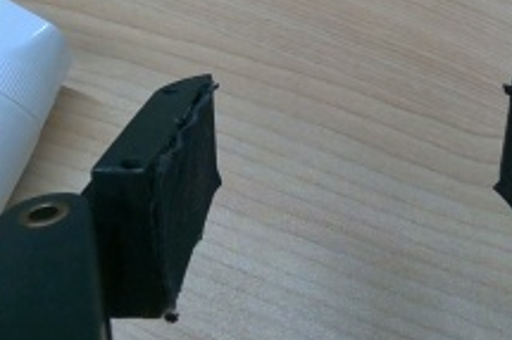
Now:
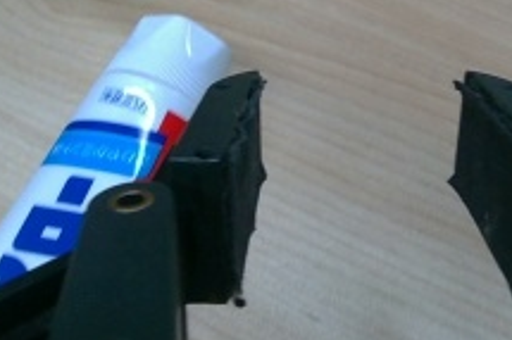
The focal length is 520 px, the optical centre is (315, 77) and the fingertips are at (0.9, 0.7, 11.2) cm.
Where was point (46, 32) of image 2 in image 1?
out of view
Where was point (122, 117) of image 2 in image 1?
out of view
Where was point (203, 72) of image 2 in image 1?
[19, 60]
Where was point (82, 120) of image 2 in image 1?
out of view
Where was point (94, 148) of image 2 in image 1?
out of view
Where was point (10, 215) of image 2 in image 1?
out of view
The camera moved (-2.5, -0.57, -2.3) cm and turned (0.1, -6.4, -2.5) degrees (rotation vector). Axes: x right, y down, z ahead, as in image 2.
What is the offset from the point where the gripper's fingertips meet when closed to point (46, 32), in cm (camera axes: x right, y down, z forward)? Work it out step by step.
Match in image 1: out of view, so can't triangulate
Estimated depth ≈ 21.2 cm
Right of the camera = (x − centre x) × depth / focal length = (46 − 315) × 21.2 / 520 = -11.0 cm
Down from the camera = (y − centre y) × depth / focal length = (32 − 77) × 21.2 / 520 = -1.8 cm
From the fingertips = (right, down, depth) − fingertips = (-11.0, -1.8, 21.2) − (0.9, 0.7, 11.2) = (-11.9, -2.5, 10.0) cm
Would the fingertips close on that exact spot? no
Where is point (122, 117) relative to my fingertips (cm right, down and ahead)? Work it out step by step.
Match in image 1: out of view, so can't triangulate
Estimated depth ≈ 14.6 cm
Right of the camera = (x − centre x) × depth / focal length = (122 − 315) × 14.6 / 520 = -5.4 cm
Down from the camera = (y − centre y) × depth / focal length = (117 − 77) × 14.6 / 520 = 1.1 cm
From the fingertips = (right, down, depth) − fingertips = (-5.4, 1.1, 14.6) − (0.9, 0.7, 11.2) = (-6.3, 0.4, 3.4) cm
Would the fingertips close on that exact spot? no
